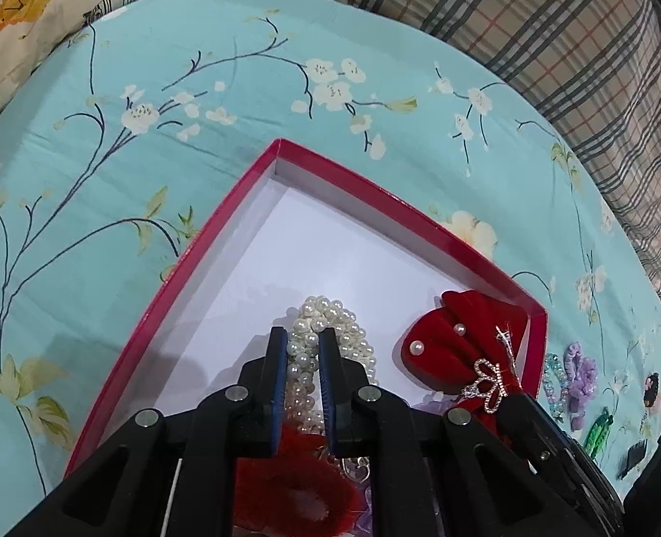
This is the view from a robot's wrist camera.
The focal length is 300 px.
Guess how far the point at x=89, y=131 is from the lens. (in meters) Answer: Looks like 0.120m.
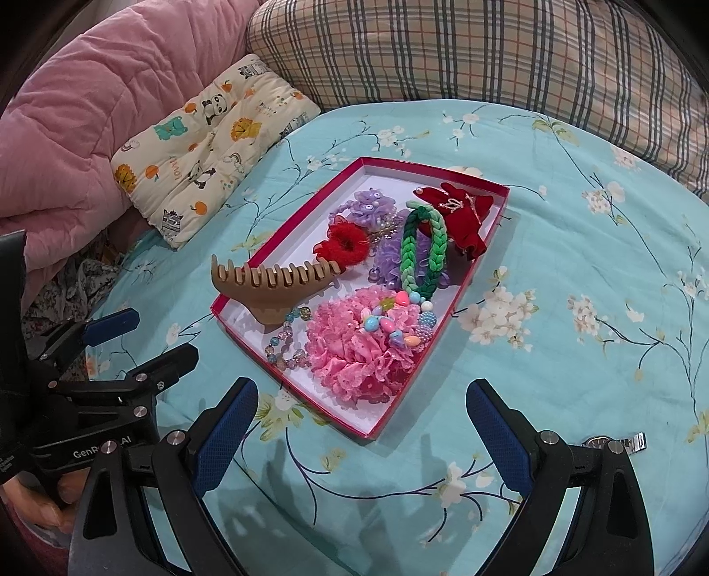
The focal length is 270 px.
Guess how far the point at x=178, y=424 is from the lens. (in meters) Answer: Looks like 0.213m.
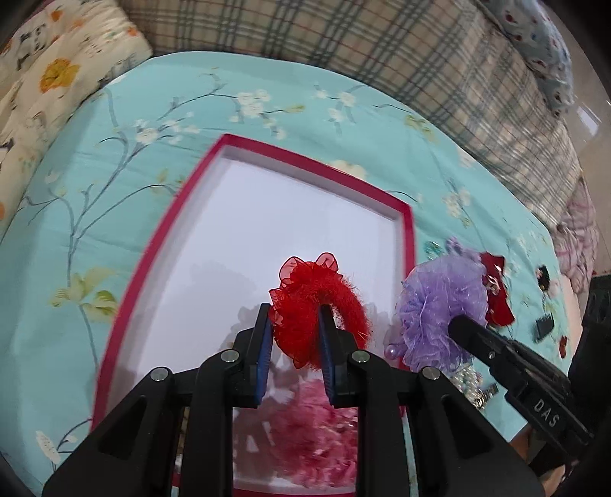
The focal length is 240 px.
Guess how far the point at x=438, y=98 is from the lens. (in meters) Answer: Looks like 0.287m.
